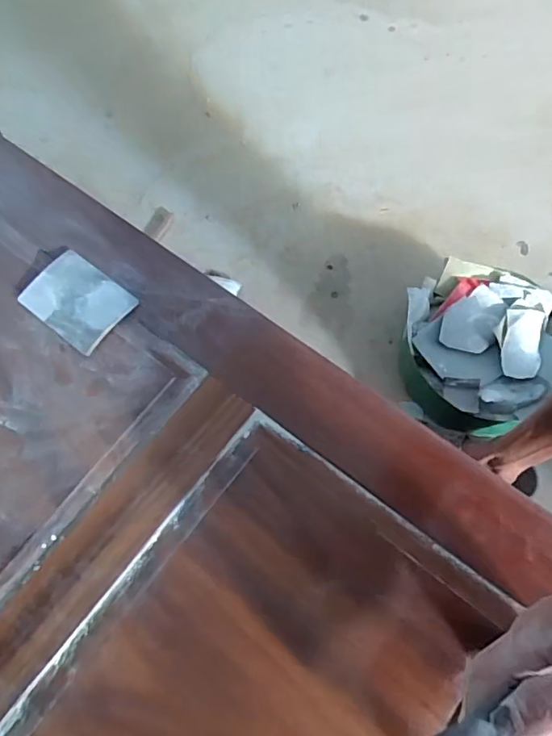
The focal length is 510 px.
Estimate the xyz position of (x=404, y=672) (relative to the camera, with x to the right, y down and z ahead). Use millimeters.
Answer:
(99, 233, 393)

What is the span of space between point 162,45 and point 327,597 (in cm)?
128.3

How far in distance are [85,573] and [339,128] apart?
100.7 centimetres

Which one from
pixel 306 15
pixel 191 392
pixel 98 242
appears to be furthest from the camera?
pixel 306 15

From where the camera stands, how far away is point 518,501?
436 mm

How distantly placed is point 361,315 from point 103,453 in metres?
0.601

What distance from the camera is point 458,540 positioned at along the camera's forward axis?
430mm

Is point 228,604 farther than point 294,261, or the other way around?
point 294,261

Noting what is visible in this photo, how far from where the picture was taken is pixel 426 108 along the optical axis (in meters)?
1.117

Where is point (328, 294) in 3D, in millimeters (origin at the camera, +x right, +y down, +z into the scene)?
(99, -137, 961)

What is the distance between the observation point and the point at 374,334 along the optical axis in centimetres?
93.7

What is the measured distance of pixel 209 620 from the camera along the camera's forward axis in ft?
1.345

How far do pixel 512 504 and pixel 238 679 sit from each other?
26.3cm

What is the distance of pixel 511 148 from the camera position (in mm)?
1077

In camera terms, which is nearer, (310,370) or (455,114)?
(310,370)

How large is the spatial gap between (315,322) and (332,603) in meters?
0.595

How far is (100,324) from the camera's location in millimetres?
500

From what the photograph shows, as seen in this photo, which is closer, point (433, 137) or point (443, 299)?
point (443, 299)

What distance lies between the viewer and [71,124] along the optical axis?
111.9 centimetres

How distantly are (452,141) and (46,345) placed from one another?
0.958 metres

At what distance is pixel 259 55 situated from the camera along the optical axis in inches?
45.75

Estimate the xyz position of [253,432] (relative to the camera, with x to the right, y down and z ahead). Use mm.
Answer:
(-20, 59, 468)

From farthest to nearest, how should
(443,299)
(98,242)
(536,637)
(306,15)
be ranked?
1. (306,15)
2. (443,299)
3. (98,242)
4. (536,637)
